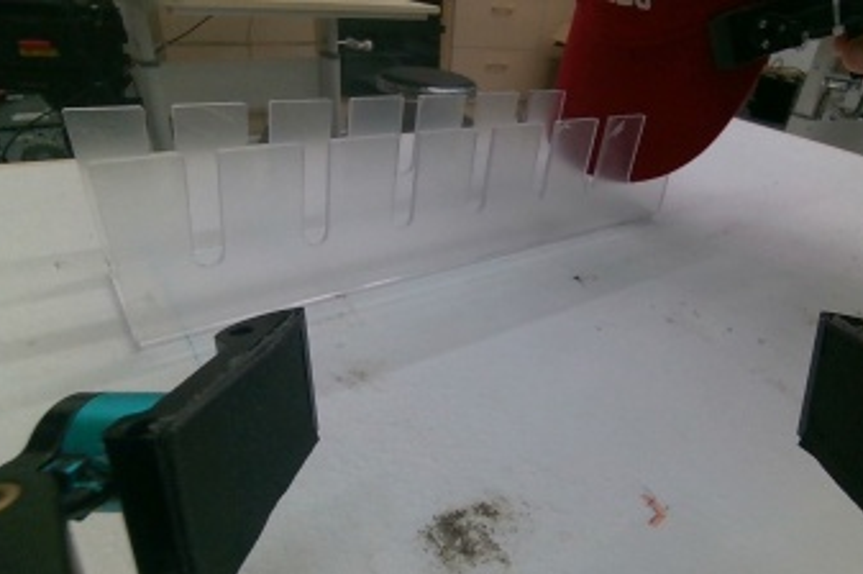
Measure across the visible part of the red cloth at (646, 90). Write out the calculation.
Real span ≈ 10.0 cm
Endpoints: (567, 90), (749, 90)
Span in the image = 749 - 567 = 182 px
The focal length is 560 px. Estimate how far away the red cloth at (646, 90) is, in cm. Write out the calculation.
Distance from the camera = focal length · real span / span in the image = 560 · 10.0 / 182 = 30.8 cm
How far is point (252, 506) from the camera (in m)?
0.072
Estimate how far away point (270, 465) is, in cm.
7.7
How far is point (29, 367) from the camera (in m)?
0.184
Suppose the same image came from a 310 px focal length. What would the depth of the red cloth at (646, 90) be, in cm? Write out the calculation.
Distance from the camera = focal length · real span / span in the image = 310 · 10.0 / 182 = 17.0 cm
